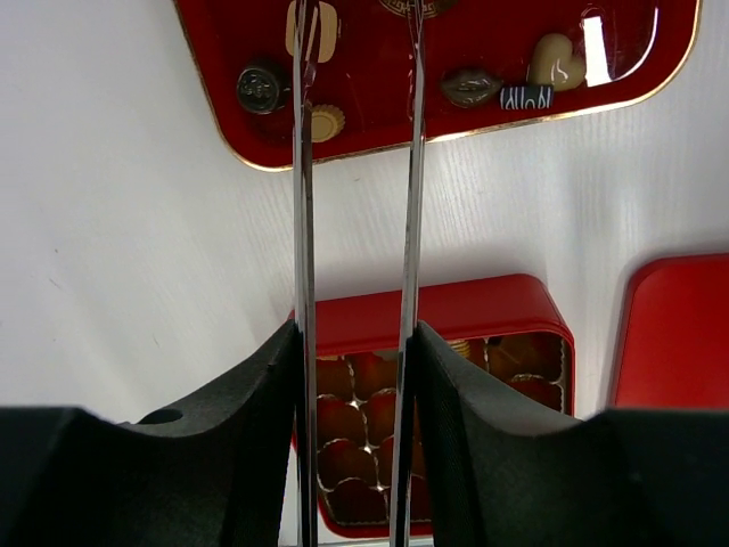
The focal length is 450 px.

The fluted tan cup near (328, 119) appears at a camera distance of 24 centimeters.
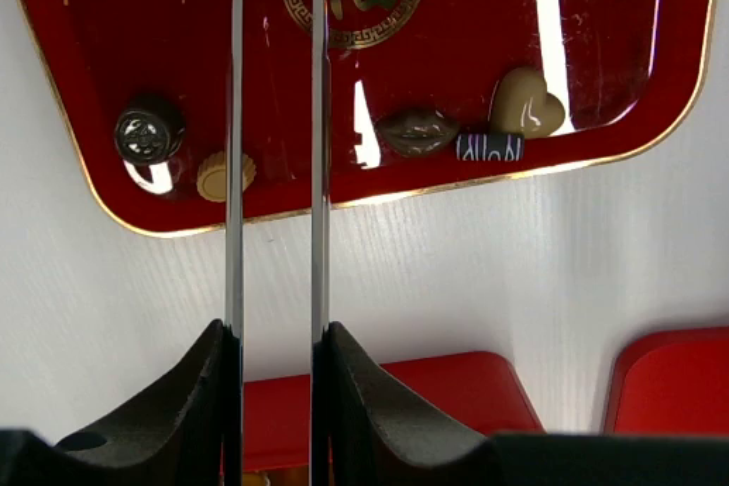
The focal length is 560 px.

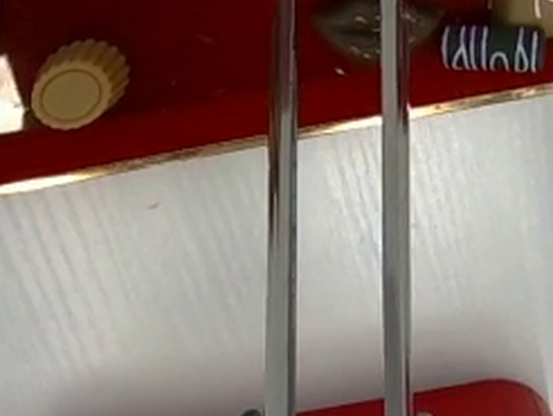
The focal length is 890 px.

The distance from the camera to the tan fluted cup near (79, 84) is 22 centimeters.
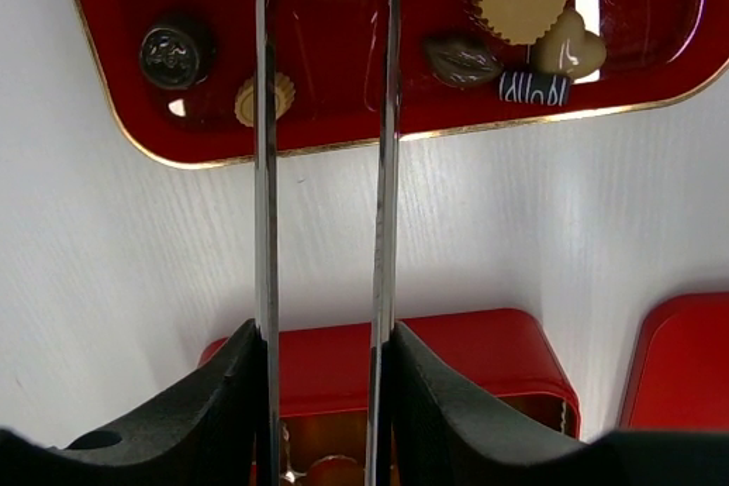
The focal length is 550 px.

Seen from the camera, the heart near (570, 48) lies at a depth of 21 centimeters.
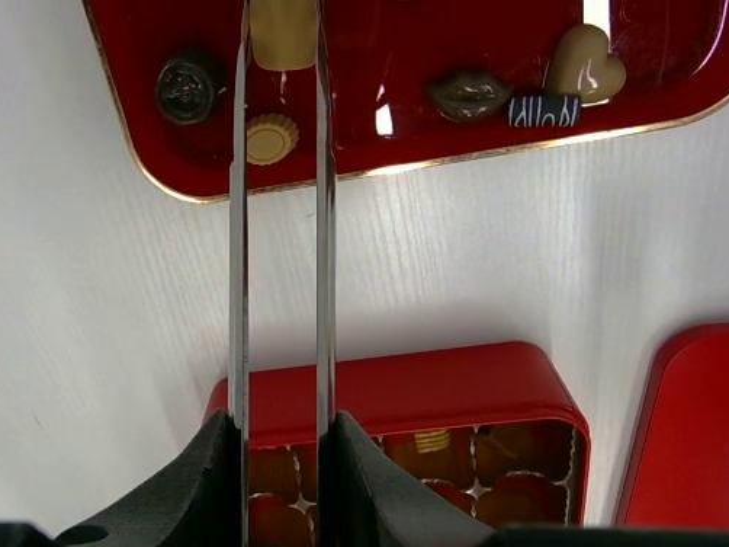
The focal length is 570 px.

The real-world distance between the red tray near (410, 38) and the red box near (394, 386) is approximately 15 centimeters.
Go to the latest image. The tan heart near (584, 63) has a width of 3 centimeters.
